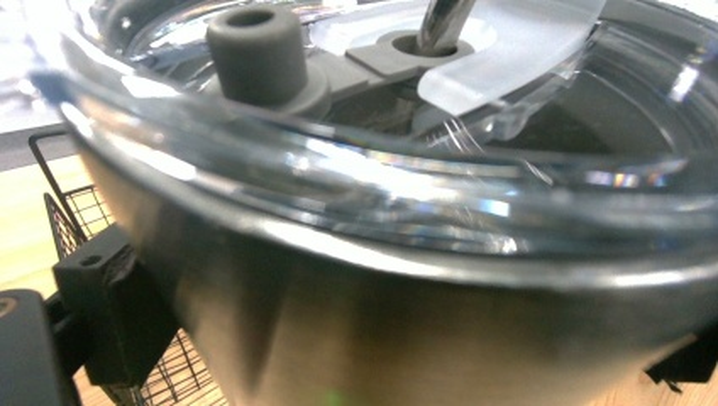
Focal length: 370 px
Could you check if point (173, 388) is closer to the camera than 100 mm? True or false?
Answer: false
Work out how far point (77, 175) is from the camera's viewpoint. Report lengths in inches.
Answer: around 15.0 in
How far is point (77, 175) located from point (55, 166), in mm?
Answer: around 31 mm
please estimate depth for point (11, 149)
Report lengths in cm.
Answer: around 137.2 cm
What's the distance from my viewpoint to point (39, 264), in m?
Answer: around 0.292 m
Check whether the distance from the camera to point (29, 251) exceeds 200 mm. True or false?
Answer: true
